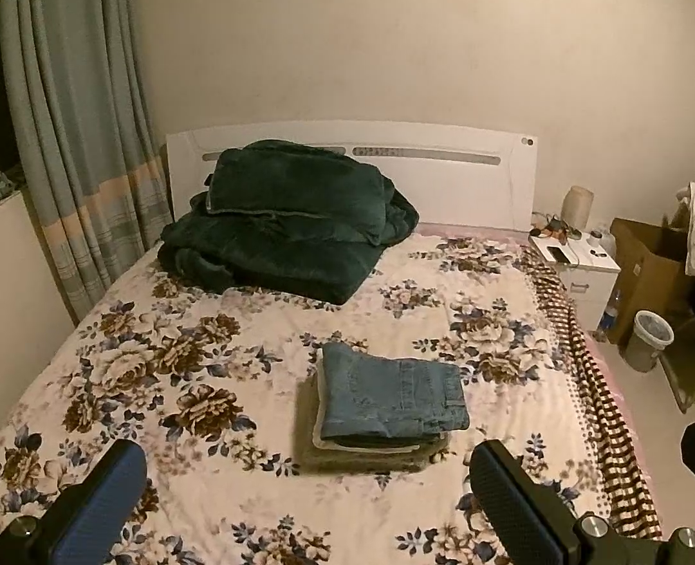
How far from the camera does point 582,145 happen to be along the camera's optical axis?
161.8 cm

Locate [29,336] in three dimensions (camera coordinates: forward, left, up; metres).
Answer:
(1.076, 1.149, -0.164)

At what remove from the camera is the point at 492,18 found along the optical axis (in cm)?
137.5

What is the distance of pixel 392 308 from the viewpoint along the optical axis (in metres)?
1.235

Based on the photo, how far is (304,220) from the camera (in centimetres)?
134.4

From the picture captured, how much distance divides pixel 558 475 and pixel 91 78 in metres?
1.996

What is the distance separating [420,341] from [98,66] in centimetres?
161.3

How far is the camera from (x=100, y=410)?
0.823 m

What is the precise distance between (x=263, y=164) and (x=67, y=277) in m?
0.871

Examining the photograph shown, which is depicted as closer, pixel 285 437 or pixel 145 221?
pixel 285 437

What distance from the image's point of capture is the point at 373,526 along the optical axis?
2.110ft

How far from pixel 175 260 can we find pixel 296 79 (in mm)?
952

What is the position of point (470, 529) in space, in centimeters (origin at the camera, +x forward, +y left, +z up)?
(62.5, -25.1, -46.4)

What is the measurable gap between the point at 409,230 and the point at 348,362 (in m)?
0.953

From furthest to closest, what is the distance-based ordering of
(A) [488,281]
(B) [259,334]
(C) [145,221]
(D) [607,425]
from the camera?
(C) [145,221] → (A) [488,281] → (B) [259,334] → (D) [607,425]

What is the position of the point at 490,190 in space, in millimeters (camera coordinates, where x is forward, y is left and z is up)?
(1706, -663, 434)

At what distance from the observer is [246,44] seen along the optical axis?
1.492 meters

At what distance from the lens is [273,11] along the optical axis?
4.632 feet

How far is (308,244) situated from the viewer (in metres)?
1.302

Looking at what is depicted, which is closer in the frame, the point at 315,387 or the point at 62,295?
the point at 315,387

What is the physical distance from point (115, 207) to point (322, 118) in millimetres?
1001

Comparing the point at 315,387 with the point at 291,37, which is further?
the point at 291,37

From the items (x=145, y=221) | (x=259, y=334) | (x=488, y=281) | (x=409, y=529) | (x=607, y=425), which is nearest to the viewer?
(x=409, y=529)
